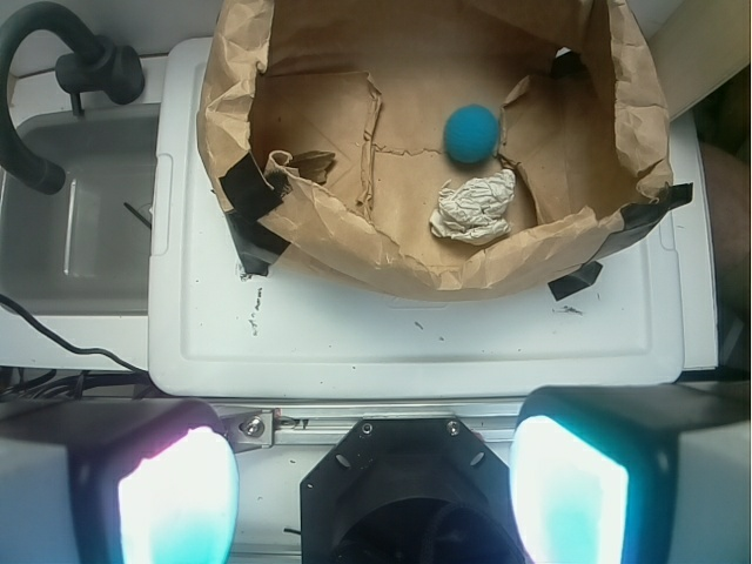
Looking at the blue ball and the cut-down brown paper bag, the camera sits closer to the cut-down brown paper bag.
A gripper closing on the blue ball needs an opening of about 4 centimetres.
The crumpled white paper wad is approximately 5 centimetres in width.
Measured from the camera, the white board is 28 centimetres away.
